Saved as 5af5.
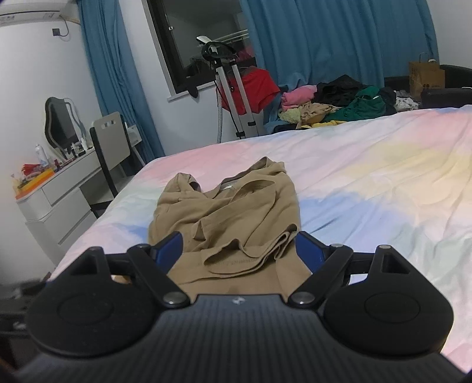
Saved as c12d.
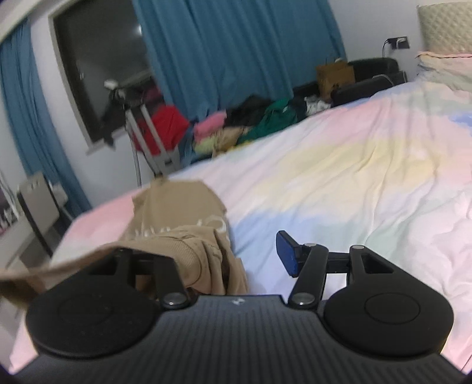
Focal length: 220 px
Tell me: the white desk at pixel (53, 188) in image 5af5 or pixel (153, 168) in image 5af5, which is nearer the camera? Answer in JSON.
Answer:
{"value": "pixel (153, 168) in image 5af5"}
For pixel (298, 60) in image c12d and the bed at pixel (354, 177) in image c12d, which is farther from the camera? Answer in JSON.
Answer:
{"value": "pixel (298, 60) in image c12d"}
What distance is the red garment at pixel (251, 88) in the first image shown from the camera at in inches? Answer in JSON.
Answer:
{"value_in": 50.3}
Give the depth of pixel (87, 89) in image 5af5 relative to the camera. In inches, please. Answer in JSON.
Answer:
{"value_in": 62.4}
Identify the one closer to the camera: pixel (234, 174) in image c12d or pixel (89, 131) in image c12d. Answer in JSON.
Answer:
{"value": "pixel (234, 174) in image c12d"}
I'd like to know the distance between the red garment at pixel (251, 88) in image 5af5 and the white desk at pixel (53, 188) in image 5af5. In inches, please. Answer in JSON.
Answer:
{"value_in": 52.9}
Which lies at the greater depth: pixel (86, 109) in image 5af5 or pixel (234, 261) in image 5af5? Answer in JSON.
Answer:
{"value": "pixel (86, 109) in image 5af5"}
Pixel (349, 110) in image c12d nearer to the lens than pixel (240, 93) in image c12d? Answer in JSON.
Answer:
{"value": true}
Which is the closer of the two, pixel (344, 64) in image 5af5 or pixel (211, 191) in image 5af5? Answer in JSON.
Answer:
{"value": "pixel (211, 191) in image 5af5"}
